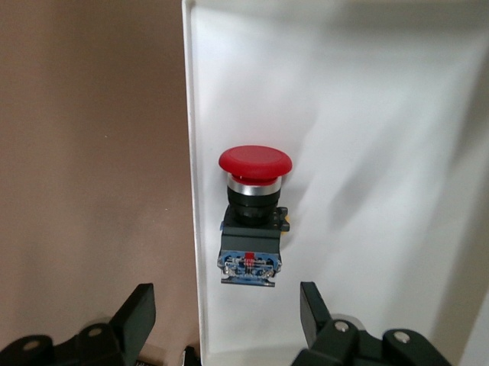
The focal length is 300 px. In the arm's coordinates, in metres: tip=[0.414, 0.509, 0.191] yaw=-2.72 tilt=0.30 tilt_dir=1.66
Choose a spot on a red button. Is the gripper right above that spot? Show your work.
Red button: pixel (254, 216)
Going straight down, the gripper lands at: (231, 271)
Error right in the image ≈ 0.015 m
Error up in the image ≈ 0.036 m
Image right, in the arm's axes = (cos(yaw), sin(yaw)) = (cos(-2.72), sin(-2.72)) = (-0.912, -0.409)
Image up, in the arm's axes = (-sin(yaw), cos(yaw)) = (0.409, -0.912)
Move = error right * image right + error up * image up = 0.015 * (-0.912, -0.409) + 0.036 * (0.409, -0.912) = (0.001, -0.039) m
Goal = tip + move = (0.414, 0.509) + (0.001, -0.039) = (0.415, 0.470) m
Distance to move = sqrt(0.001^2 + (-0.039)^2) = 0.039 m
Lined up (within 0.02 m)? 0.039 >= 0.02, so no
